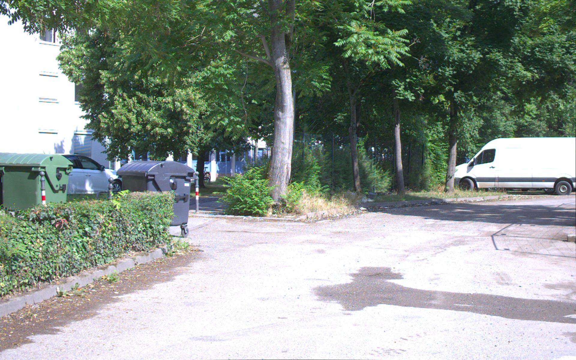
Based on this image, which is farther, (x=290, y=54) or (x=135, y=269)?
(x=290, y=54)

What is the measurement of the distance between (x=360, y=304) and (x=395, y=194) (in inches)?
1058

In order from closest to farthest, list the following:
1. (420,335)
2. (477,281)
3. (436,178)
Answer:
(420,335)
(477,281)
(436,178)

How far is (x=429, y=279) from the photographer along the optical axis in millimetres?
14786

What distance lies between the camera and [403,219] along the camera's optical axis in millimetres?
28583

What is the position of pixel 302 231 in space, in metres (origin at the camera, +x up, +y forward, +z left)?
(-1.26, 23.61, -0.38)

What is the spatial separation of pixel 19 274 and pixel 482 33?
27348 millimetres

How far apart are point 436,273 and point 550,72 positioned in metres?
22.8

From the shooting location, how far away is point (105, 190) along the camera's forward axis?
108ft

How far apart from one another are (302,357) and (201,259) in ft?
26.6

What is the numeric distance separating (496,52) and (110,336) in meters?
28.0

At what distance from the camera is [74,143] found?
187 ft

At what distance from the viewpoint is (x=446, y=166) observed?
1872 inches

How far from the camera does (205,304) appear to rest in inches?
453

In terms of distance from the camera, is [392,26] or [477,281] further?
[392,26]

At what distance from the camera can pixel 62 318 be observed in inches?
391

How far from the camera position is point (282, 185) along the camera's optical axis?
82.6ft

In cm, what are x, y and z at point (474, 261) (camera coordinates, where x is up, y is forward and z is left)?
(-146, 1773, -325)

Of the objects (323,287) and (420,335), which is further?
(323,287)

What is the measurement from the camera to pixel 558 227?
84.7ft

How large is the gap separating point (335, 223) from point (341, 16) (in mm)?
5519

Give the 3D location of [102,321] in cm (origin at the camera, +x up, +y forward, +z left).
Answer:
(-140, 996, 178)

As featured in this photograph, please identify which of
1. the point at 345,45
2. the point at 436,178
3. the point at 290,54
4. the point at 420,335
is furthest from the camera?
the point at 436,178
